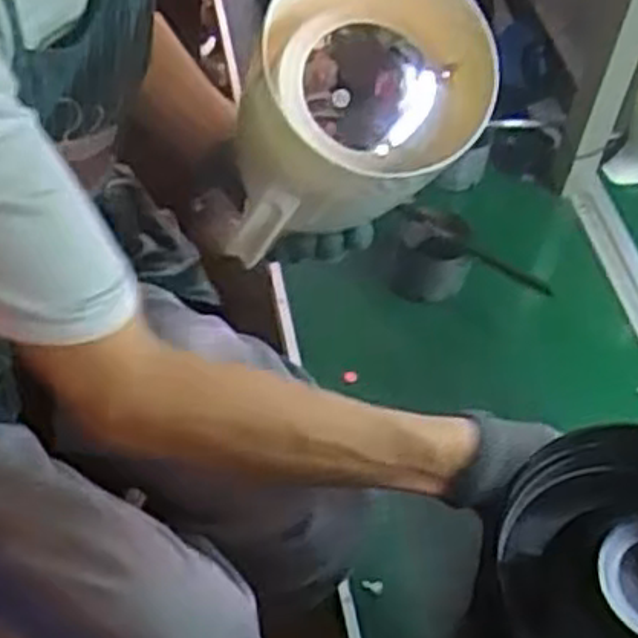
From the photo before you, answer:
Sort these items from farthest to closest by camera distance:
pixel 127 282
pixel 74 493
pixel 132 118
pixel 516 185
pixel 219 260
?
pixel 219 260
pixel 516 185
pixel 132 118
pixel 74 493
pixel 127 282

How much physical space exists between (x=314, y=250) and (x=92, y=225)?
1.069ft

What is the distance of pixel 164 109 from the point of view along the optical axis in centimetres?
89.0

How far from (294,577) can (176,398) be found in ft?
0.709

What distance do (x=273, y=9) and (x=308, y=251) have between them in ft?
0.722

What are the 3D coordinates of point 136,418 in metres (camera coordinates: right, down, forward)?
(-0.104, 0.057, 0.567)

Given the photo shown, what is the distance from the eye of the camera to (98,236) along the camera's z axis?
0.540 metres

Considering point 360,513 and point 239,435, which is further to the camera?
point 360,513

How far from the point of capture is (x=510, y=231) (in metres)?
1.101

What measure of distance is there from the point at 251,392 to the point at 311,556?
17.9cm

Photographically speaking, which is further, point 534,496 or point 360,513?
point 360,513

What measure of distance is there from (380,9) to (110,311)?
1.019 feet

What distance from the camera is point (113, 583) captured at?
603 millimetres

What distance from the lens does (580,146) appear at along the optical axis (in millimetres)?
1022

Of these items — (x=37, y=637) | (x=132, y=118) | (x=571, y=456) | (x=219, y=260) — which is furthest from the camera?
(x=219, y=260)

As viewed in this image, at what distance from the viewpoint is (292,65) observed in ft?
2.238

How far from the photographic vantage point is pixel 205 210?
6.522 ft

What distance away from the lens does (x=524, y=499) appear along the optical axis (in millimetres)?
477

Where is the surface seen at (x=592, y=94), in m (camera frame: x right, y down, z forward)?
(0.266, -0.217, 1.001)

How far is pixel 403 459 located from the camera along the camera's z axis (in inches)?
23.93

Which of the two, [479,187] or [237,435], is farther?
[479,187]

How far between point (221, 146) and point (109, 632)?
0.481 meters

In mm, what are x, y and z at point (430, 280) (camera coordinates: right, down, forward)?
(102, -34, 929)
